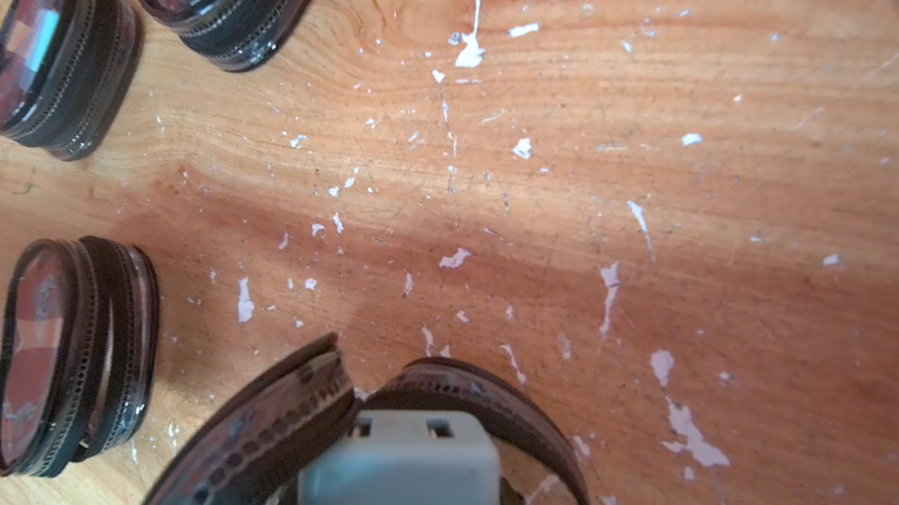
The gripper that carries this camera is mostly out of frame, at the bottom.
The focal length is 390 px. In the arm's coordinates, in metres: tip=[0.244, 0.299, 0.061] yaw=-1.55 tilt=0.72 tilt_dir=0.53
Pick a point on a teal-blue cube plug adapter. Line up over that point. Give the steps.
Teal-blue cube plug adapter: at (399, 482)
Going straight down, the gripper lands at: (403, 499)
Offset right in the picture ≈ 0.008 m
Offset up in the picture ≈ 0.012 m
Picture right, in the arm's axes = (cos(yaw), sin(yaw)) = (cos(-1.55), sin(-1.55)) = (0.021, -1.000)
Picture up, in the arm's axes = (-sin(yaw), cos(yaw)) = (1.000, 0.021)
Move = offset right * picture right + offset up * picture up = 0.008 * (0.021, -1.000) + 0.012 * (1.000, 0.021) = (0.012, -0.008) m
New position = tip + move = (0.244, 0.299) + (0.012, -0.008) = (0.256, 0.291) m
Length of the move = sqrt(0.012^2 + (-0.008)^2) = 0.014 m
Lined up to begin with (within 0.02 m)? 0.014 < 0.02, so yes
